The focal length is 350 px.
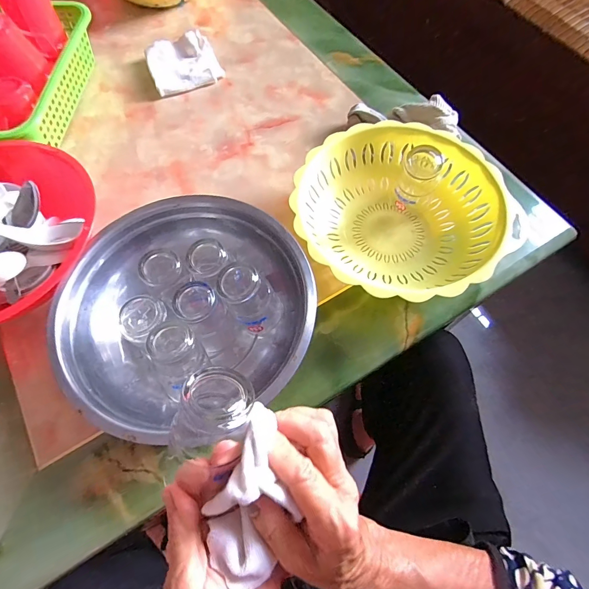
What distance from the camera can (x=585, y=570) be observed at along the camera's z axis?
28.08 inches

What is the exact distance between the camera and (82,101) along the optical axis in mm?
579

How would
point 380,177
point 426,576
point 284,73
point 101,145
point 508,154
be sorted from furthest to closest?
point 508,154 > point 284,73 > point 101,145 > point 380,177 > point 426,576

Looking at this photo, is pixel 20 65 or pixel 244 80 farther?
pixel 244 80

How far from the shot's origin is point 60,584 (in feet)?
1.211

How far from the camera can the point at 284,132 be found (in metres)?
0.545

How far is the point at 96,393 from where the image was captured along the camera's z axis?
0.338m

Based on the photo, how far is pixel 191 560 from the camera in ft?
0.678

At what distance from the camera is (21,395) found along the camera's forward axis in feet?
1.275

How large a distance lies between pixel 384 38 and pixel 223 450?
51.92 inches

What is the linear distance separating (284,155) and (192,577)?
0.493 metres

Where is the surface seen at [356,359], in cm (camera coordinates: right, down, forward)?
(7.0, 7.3, 40.0)

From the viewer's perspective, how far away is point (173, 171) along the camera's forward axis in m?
0.520

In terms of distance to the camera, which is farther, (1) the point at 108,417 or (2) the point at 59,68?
(2) the point at 59,68

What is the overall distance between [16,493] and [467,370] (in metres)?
0.535

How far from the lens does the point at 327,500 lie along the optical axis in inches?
8.25

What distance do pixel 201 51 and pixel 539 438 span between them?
103.3cm

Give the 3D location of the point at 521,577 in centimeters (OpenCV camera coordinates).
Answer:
(17.8, 22.1, 27.6)

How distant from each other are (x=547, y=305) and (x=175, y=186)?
879 millimetres

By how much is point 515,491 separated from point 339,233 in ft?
2.373

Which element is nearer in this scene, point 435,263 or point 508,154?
point 435,263

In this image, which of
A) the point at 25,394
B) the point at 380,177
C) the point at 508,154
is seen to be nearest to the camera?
the point at 25,394

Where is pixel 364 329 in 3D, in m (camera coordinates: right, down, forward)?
(0.082, 0.042, 0.414)
